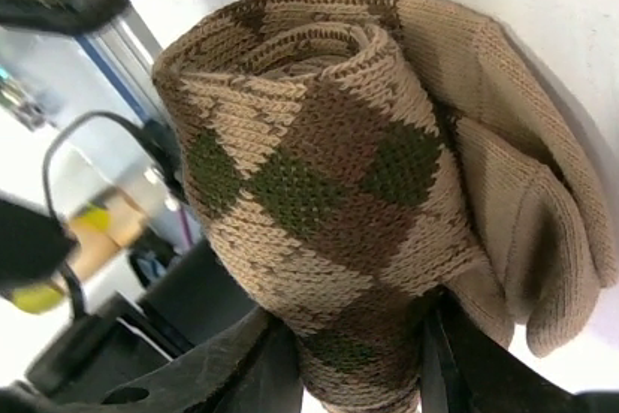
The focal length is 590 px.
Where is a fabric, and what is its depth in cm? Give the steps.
Position in the image: (379, 153)
Edges: (235, 276), (537, 82)
Size in pixels = √((537 − 235)² + (276 − 82)²) = 359 px
True size ≈ 6.1 cm
Distance = focal length × true size ÷ size in pixels = 590 × 6.1 ÷ 359 = 10.0 cm
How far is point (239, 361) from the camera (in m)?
0.089
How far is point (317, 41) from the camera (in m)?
0.106
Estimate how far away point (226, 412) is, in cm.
6.5
